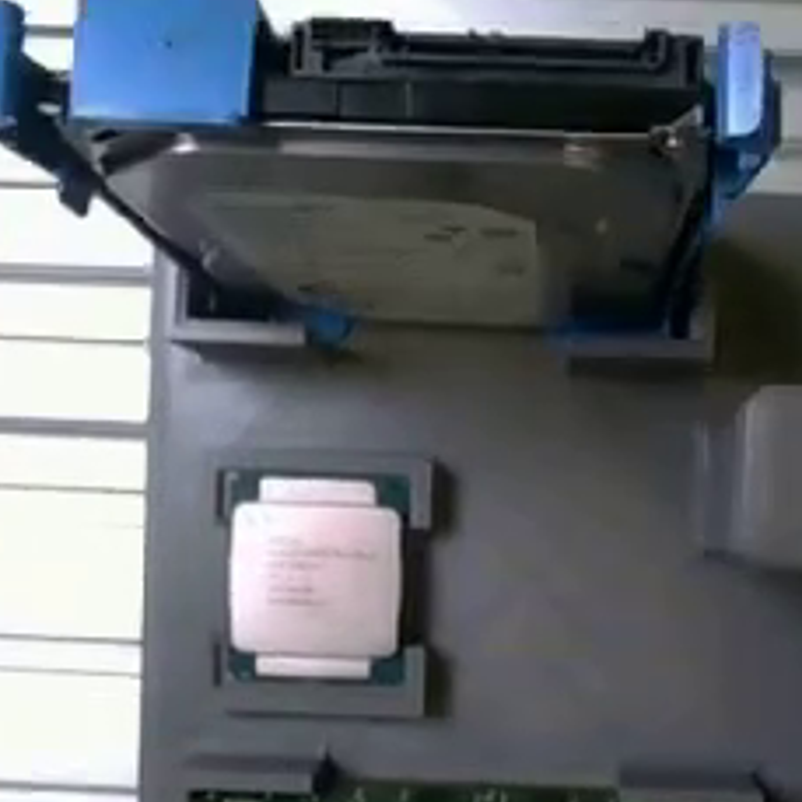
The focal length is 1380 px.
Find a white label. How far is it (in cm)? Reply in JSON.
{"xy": [408, 264], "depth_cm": 27.6}
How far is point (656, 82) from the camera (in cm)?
20.1
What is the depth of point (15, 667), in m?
0.373
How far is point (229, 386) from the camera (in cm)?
35.6
